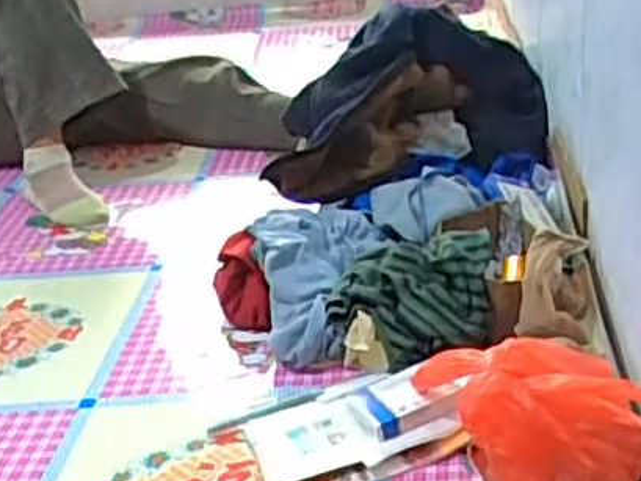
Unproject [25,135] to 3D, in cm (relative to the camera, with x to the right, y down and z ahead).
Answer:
(-55.3, -19.7, 178.8)

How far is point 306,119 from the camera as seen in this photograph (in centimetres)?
151.9

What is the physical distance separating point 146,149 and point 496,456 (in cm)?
131.6

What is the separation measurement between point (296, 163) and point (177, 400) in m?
0.453

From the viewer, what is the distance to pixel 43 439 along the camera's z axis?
1096mm

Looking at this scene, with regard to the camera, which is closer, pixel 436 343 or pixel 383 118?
pixel 436 343

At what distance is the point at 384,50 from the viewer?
150.5 centimetres

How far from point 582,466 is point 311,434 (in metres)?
0.315

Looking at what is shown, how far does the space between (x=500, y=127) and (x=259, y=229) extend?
0.421 meters

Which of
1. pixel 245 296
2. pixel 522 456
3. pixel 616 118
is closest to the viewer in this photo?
pixel 522 456

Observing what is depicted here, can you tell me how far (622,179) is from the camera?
0.959 metres

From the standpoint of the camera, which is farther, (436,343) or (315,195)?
(315,195)

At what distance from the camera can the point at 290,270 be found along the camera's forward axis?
4.031 ft

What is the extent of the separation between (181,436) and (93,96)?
2.878 feet

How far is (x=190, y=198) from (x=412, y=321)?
81.5 centimetres

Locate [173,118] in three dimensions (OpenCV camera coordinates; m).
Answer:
(-0.307, -0.256, 1.970)

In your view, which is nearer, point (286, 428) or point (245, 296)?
point (286, 428)

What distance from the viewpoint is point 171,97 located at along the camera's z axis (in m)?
1.949

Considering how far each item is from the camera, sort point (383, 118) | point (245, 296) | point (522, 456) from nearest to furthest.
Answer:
point (522, 456) → point (245, 296) → point (383, 118)

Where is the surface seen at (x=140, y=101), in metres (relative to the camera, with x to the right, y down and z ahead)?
(-0.363, -0.282, 1.909)

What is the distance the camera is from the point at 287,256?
48.99 inches

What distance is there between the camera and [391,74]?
59.14 inches

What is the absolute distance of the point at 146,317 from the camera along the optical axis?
1362 mm
